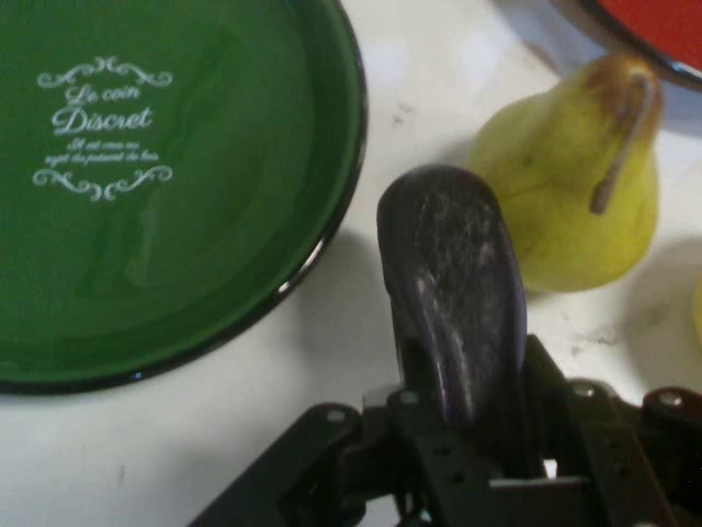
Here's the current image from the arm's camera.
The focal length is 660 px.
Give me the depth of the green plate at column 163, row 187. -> 10.5in.
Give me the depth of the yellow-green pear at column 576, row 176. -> 8.4in.
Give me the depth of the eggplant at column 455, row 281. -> 6.6in.
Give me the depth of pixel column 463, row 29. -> 12.3in.
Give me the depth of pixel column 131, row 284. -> 10.0in.
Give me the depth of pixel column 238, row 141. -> 10.8in.
